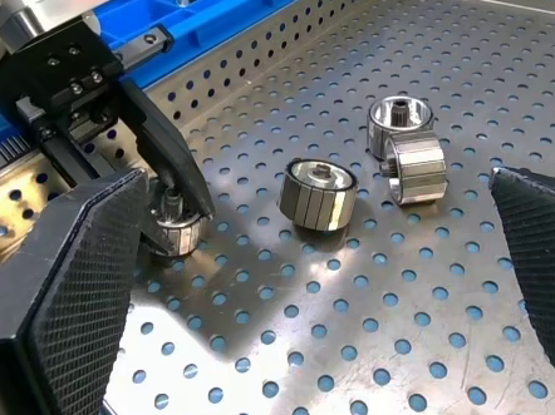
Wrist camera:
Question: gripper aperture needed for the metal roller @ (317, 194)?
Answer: around 3.2 cm

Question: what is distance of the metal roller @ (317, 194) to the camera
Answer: around 21.8 cm

